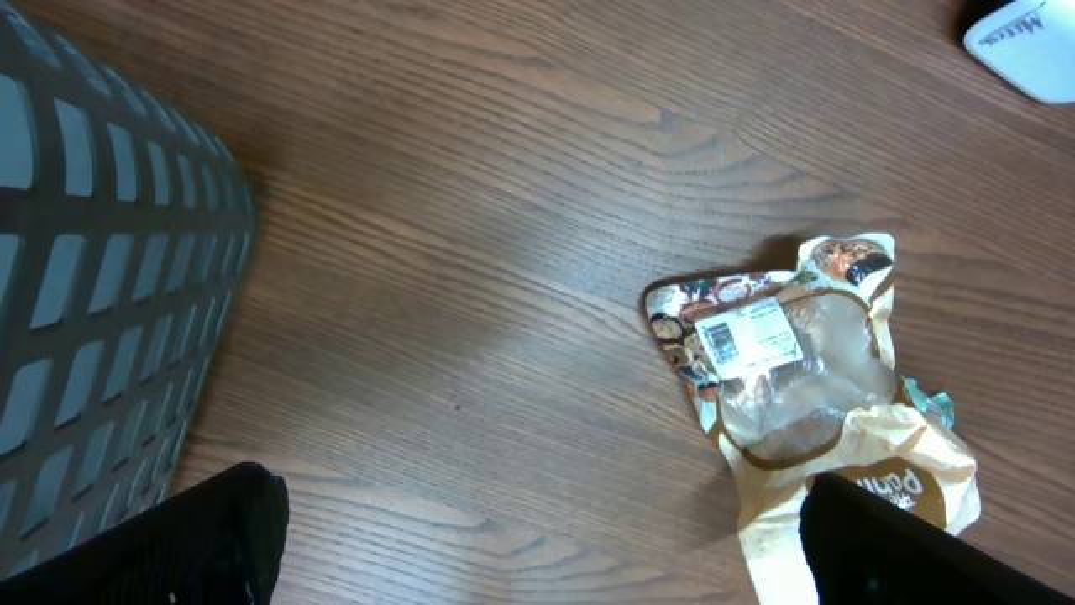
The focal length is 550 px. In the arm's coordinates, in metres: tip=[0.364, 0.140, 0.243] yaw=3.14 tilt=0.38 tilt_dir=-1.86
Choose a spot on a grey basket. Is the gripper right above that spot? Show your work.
Grey basket: pixel (128, 217)
Where the gripper would land: (494, 319)
Error right in the image ≈ -0.115 m
Error up in the image ≈ 0.052 m
Image right, in the arm's axes = (cos(yaw), sin(yaw)) = (cos(3.14), sin(3.14)) = (-1.000, 0.002)
Image up, in the arm's axes = (-sin(yaw), cos(yaw)) = (-0.002, -1.000)
Move = error right × image right + error up × image up = -0.115 × (-1.000, 0.002) + 0.052 × (-0.002, -1.000) = (0.115, -0.052) m
New position = tip + move = (0.364, 0.140) + (0.115, -0.052) = (0.479, 0.088) m
Length of the move = √(0.115² + (-0.052)²) = 0.126 m
Lined up (within 0.02 m)? 0.126 ≥ 0.02, so no
